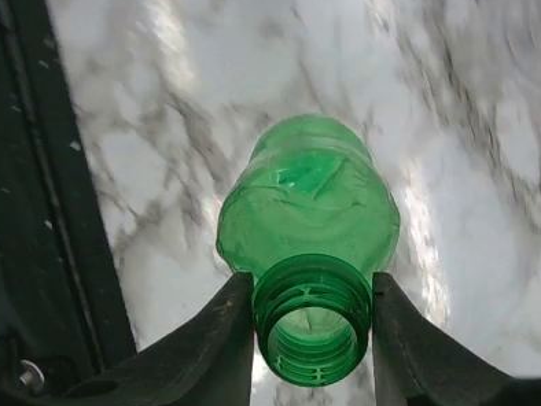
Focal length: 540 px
What distance is the surface at (455, 294) from the camera at? Reply in plain English. Depth: 0.368 m.
What distance is the surface at (0, 173) from the camera at? Reply in plain English. Depth: 0.396 m.
What distance is the surface at (32, 221) from the camera at? Reply in plain English. Depth: 0.400 m.
What distance is the surface at (516, 117) from the camera at? Reply in plain English. Depth: 0.344 m.
What distance is the surface at (278, 218) from the camera at? Reply in plain English. Depth: 0.165 m.
What distance is the surface at (532, 41) from the camera at? Reply in plain English. Depth: 0.336 m.
What distance separates the surface at (139, 187) from the camera? Reply in plain English. It's roughly 0.384 m from the lens.
